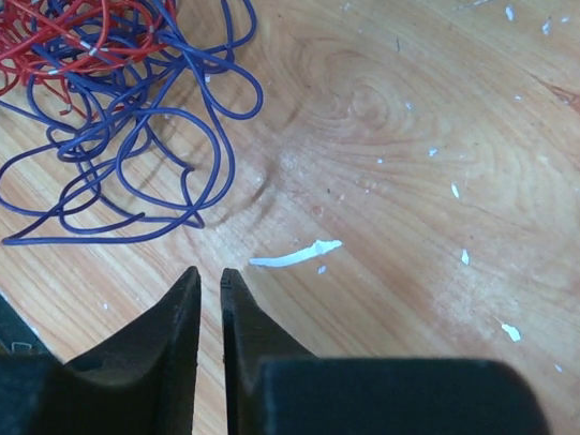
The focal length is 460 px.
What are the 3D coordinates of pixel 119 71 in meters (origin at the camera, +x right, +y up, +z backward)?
(-0.066, 0.057, -0.171)

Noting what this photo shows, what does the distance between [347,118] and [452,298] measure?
0.07m

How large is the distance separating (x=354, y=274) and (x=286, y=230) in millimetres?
28

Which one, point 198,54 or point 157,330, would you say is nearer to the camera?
point 157,330

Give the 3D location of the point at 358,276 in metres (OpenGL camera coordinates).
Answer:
(0.023, -0.020, -0.161)

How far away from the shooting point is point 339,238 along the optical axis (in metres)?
0.16

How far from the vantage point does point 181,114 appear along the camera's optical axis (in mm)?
172

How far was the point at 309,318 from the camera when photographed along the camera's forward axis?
0.544 feet

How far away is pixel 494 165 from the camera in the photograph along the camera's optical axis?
0.15 metres

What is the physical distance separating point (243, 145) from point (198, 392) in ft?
0.32

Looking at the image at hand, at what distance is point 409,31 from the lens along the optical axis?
0.15 meters

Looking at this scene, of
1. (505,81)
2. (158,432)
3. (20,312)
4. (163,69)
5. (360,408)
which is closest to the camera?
(360,408)

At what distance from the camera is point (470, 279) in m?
0.15

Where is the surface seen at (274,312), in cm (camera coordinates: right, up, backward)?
(-0.6, -3.5, -16.9)

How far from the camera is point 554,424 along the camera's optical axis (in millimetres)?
149

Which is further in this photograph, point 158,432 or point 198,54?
point 198,54

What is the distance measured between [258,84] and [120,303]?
4.14 inches

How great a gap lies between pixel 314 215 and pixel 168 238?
0.06 meters

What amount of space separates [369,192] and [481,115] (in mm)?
41

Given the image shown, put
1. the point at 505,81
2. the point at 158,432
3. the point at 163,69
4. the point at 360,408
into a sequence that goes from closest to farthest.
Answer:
1. the point at 360,408
2. the point at 158,432
3. the point at 505,81
4. the point at 163,69

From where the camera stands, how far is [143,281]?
0.600ft

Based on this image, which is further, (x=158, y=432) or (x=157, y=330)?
(x=157, y=330)

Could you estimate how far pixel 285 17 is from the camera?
16.3 centimetres
